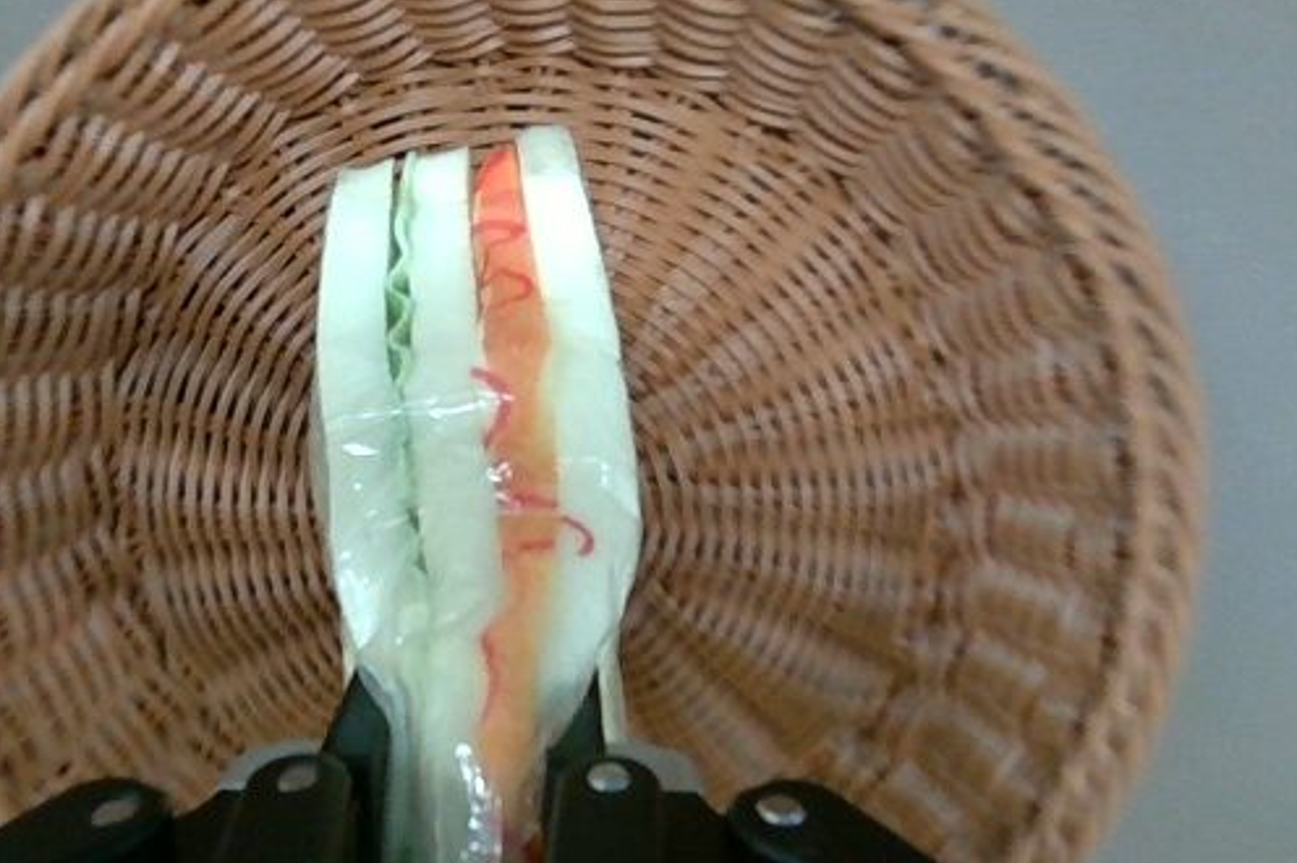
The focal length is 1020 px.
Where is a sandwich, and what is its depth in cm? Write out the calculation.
Location: (485, 495)
Endpoints: (329, 572), (639, 547)
Size in the image = sqrt((639 - 329)^2 + (572 - 547)^2) = 311 px
Physical size: about 4.5 cm
Distance = focal length * physical size / size in the image = 1020 * 4.5 / 311 = 14.8 cm
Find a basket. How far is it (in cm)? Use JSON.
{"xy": [916, 388], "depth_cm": 25.3}
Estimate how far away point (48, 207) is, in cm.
22.4
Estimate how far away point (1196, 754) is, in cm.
28.1
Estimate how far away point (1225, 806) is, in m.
0.28
